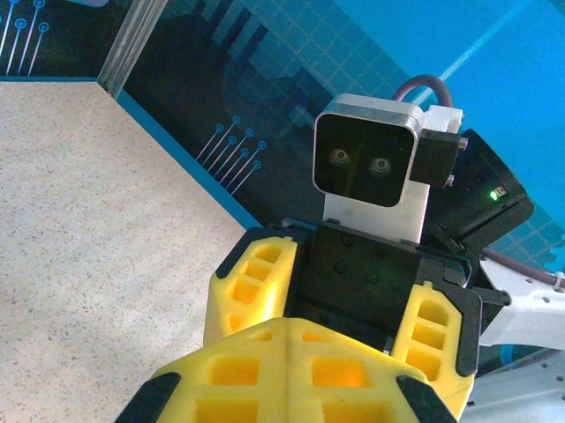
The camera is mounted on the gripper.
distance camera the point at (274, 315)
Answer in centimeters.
Roughly 15.1cm
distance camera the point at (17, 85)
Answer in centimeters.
Roughly 55.2cm
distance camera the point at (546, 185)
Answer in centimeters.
Roughly 56.8cm
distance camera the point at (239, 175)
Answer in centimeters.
Roughly 74.0cm
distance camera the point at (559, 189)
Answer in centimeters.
Roughly 56.5cm
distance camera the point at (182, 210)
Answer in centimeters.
Roughly 61.3cm
